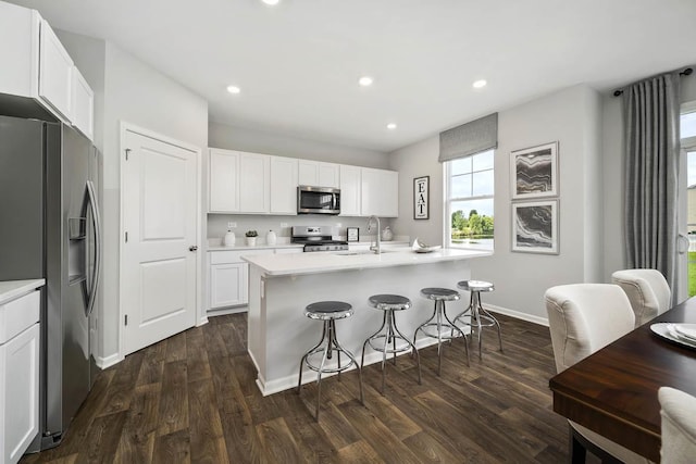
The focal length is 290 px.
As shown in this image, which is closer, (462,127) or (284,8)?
(284,8)

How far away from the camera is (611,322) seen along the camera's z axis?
4.28 feet

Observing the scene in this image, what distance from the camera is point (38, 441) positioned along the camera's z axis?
1.51 metres

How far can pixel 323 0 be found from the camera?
2.00 metres

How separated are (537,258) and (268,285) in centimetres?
326

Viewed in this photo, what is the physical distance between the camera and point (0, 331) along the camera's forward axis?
1.21 m

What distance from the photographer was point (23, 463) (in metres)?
1.44

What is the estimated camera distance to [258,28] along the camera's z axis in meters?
2.29

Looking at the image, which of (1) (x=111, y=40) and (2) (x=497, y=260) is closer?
(1) (x=111, y=40)

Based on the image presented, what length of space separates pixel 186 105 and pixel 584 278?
4.87 meters

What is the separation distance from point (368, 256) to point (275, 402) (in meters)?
1.29

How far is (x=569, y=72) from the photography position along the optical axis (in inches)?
114

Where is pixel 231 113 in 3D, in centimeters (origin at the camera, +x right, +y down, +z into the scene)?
(-164, -166, 400)

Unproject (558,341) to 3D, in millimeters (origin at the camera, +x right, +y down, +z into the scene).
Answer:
(819, 428, 1112)

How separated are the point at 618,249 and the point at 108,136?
17.6ft

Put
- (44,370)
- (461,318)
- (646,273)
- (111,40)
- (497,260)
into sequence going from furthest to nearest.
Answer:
(497,260), (461,318), (111,40), (646,273), (44,370)

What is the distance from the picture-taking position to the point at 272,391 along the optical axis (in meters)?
2.07

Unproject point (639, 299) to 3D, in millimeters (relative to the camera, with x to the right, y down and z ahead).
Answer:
(1658, 383, 1623)

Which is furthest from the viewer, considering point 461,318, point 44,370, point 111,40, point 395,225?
point 395,225

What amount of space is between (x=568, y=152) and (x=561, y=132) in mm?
261

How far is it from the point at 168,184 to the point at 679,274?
5.35 metres

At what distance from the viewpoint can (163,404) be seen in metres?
1.92

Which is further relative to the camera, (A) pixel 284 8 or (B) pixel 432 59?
(B) pixel 432 59
